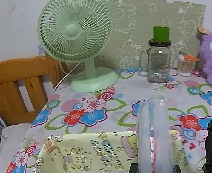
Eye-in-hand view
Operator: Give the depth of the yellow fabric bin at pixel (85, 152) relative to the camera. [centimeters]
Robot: 23 centimeters
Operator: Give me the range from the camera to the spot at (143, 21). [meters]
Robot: 0.60 meters
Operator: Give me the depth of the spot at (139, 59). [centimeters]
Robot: 66 centimeters
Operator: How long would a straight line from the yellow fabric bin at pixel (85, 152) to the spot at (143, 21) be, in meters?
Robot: 0.52 meters
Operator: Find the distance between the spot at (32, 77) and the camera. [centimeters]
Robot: 73 centimeters
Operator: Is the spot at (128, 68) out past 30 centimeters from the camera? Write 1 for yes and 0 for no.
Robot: 1
